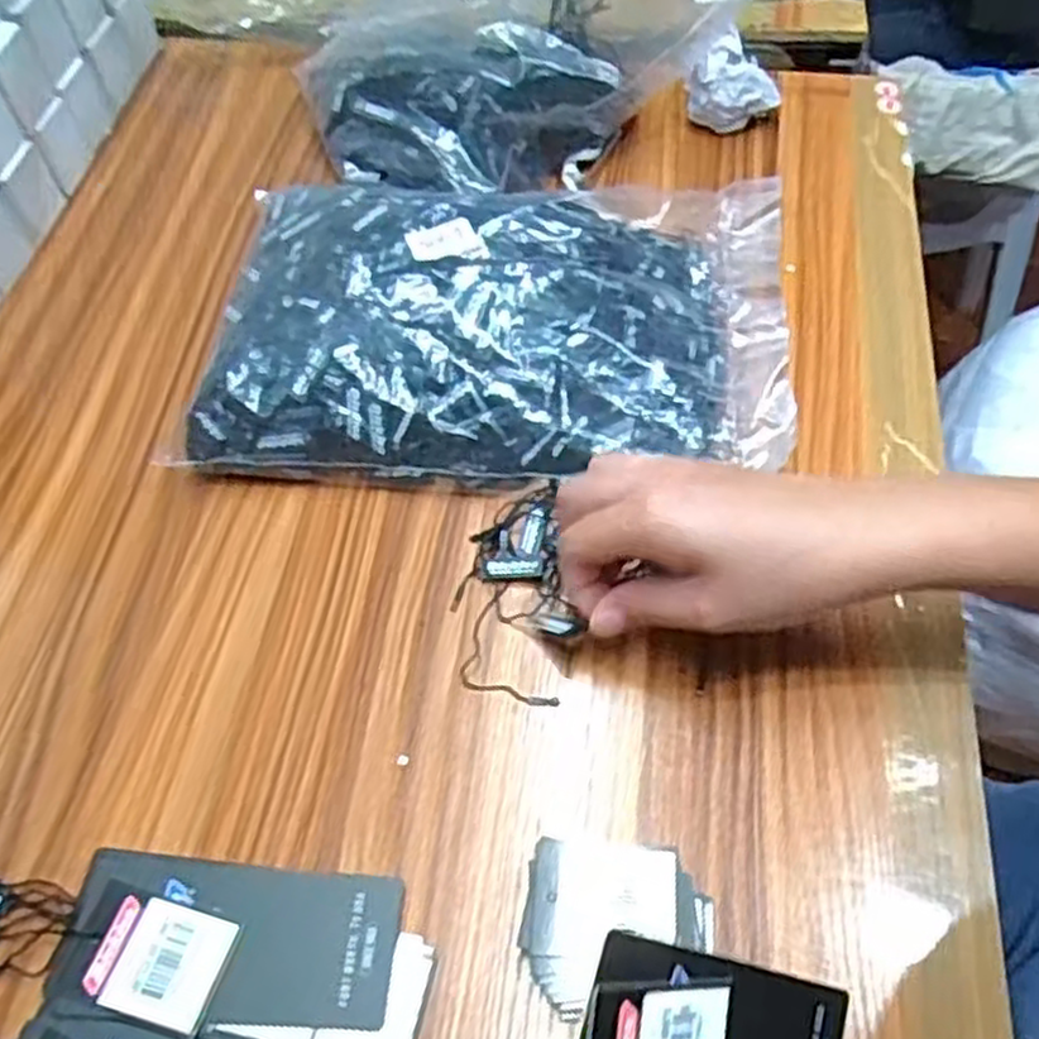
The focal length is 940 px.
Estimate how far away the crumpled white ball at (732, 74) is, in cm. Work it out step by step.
Opposite edges: (711, 41), (765, 116)
Actual size ~ 5.5 cm
Size in pixels = sqrt((765 - 711)**2 + (116 - 41)**2) = 92 px
Depth = focal length * actual size / size in pixels = 940 * 5.5 / 92 = 56.2 cm
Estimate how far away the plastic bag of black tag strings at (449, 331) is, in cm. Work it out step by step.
Opposite edges: (210, 351), (790, 339)
Actual size ~ 28.3 cm
Size in pixels = sqrt((790 - 210)**2 + (351 - 339)**2) = 580 px
Depth = focal length * actual size / size in pixels = 940 * 28.3 / 580 = 45.9 cm
